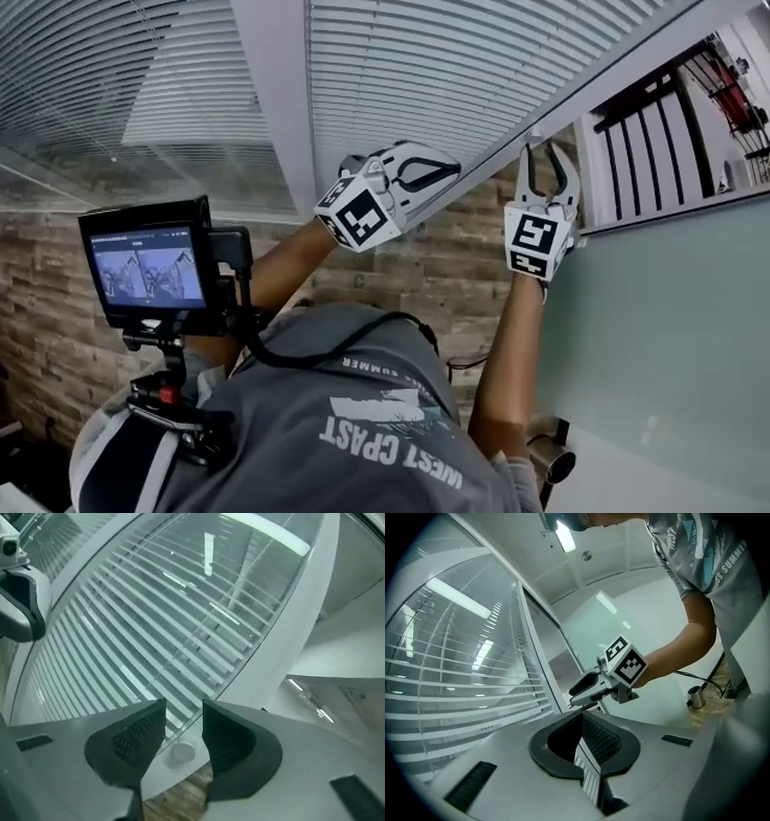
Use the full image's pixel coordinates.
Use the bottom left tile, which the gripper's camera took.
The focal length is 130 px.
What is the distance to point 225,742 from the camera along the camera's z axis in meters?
0.10

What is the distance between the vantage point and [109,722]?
68 millimetres

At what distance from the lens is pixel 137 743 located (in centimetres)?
8.5

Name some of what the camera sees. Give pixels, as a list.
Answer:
- small white round knob [180, 752]
- slats [164, 607]

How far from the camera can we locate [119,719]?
0.07 meters

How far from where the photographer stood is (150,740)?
0.10 m
